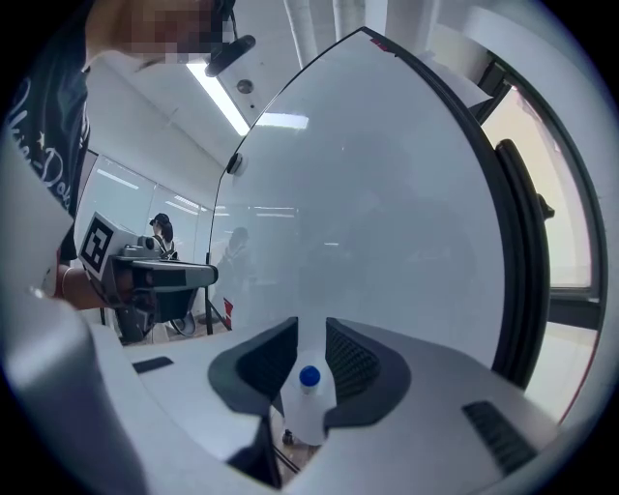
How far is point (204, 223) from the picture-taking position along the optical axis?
2.906 metres

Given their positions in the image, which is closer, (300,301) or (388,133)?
(388,133)

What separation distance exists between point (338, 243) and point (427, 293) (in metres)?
0.108

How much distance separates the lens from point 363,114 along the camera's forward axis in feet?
0.531

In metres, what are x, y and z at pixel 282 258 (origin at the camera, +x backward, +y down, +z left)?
(-0.254, 0.022, 0.050)

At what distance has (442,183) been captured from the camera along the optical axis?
3.93 inches

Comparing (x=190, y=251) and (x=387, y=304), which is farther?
(x=190, y=251)

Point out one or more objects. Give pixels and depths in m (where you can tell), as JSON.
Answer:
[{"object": "whiteboard", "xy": [378, 184], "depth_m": 0.145}, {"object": "marker", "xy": [309, 376]}]

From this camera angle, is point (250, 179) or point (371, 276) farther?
point (250, 179)

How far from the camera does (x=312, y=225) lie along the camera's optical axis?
21.1 centimetres

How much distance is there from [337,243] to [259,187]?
30.1 centimetres

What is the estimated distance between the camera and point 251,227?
1.199 feet

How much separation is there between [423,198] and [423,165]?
3.5 cm

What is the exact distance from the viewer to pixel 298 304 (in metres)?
0.215

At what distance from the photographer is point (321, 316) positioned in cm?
18.2

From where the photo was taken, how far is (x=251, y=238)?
1.168 ft

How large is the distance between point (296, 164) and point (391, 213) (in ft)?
0.681

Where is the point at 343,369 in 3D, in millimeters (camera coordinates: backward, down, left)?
(-76, 80, -21)
